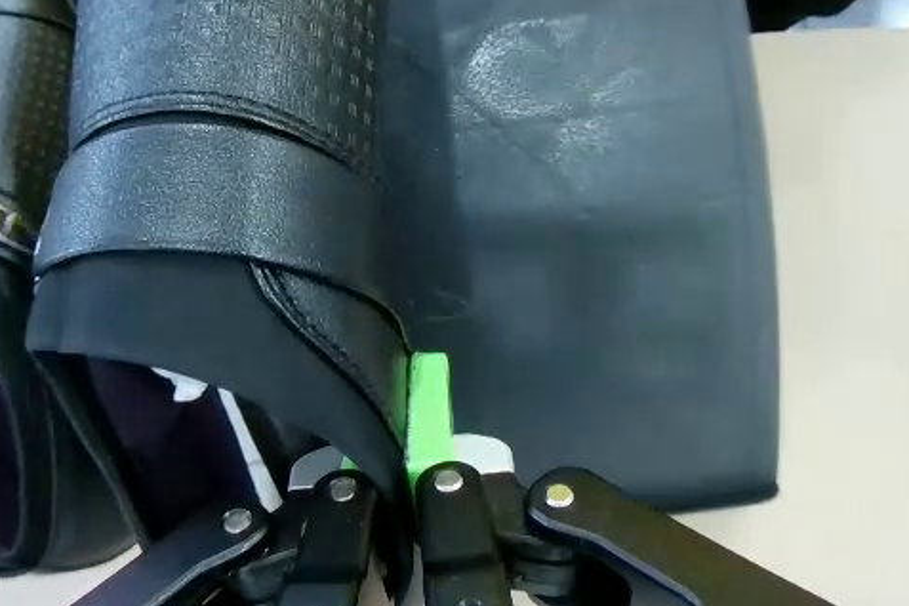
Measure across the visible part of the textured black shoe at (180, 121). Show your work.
Physical span ≈ 5.6 cm
Endpoints: (72, 117), (377, 129)
Apparent span = √((377 − 72)² + (129 − 117)²) = 305 px
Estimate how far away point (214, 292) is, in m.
0.100
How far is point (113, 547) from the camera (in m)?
0.210
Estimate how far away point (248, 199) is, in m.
0.105
